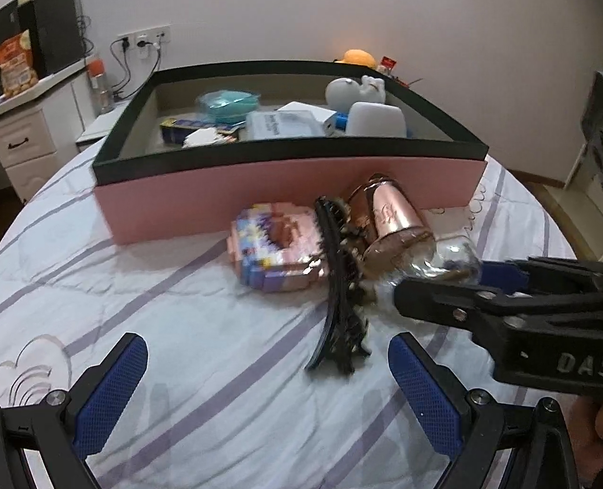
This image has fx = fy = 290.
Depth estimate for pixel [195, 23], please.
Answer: Around 93.6cm.
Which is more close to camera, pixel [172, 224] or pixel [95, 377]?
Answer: Pixel [95, 377] is closest.
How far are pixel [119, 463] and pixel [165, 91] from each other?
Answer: ~36.1cm
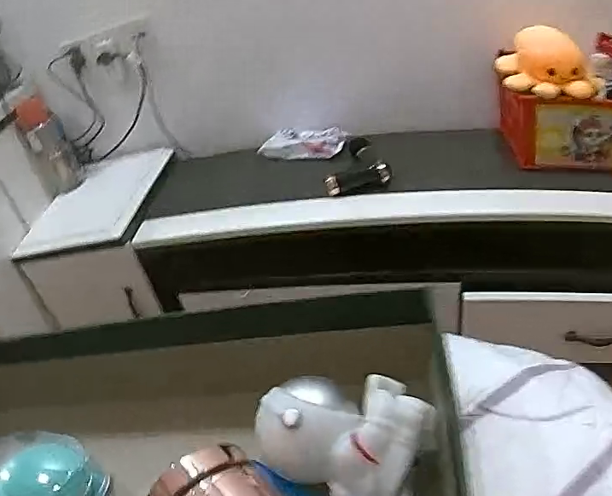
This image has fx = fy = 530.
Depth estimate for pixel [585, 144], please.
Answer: Around 95.4cm.
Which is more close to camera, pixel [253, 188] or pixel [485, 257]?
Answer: Pixel [485, 257] is closest.
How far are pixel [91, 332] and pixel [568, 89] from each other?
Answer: ~97.1cm
